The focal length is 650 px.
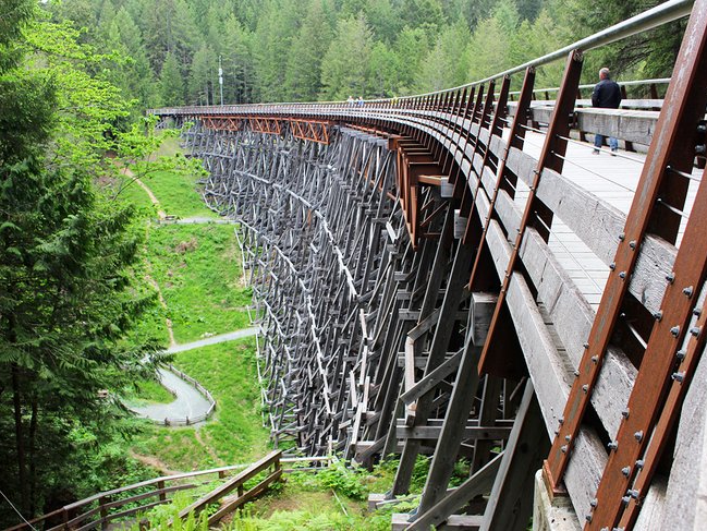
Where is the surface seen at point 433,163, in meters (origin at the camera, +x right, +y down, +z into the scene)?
(1.12, -1.45, 9.24)

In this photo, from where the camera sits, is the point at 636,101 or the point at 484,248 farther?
the point at 636,101

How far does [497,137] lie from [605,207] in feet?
8.39

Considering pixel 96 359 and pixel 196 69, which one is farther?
pixel 196 69

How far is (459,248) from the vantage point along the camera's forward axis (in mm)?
6171

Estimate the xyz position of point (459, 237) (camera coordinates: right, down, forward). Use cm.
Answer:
(95, -25, 588)

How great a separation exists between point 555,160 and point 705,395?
1.89 meters

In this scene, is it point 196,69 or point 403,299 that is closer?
point 403,299

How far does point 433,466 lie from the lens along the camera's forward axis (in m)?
5.05

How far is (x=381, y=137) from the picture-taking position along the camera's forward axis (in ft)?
48.4

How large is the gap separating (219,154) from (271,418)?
1009 inches

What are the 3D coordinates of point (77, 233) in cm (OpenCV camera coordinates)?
(-370, -42, 871)

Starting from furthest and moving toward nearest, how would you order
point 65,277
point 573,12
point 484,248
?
1. point 573,12
2. point 65,277
3. point 484,248

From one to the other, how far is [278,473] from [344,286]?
833 centimetres

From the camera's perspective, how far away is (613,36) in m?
2.34

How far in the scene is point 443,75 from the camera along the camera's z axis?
2159 inches

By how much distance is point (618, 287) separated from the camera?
188cm

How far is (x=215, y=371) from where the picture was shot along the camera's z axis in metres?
22.9

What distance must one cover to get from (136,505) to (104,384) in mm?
2578

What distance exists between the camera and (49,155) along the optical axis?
556 inches

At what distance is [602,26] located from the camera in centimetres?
1603

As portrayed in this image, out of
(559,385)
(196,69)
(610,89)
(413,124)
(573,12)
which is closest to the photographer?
(559,385)

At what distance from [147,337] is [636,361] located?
33.9 feet
